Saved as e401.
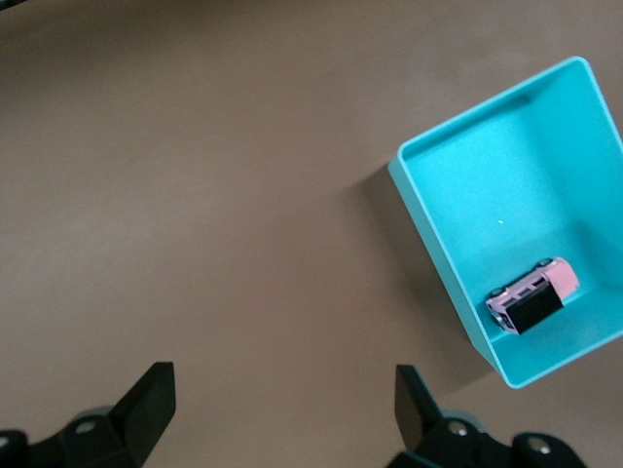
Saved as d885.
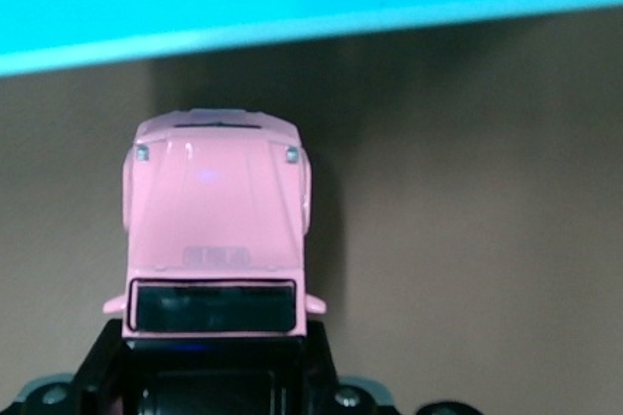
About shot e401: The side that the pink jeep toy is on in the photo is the right.
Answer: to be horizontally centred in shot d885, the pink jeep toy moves right.
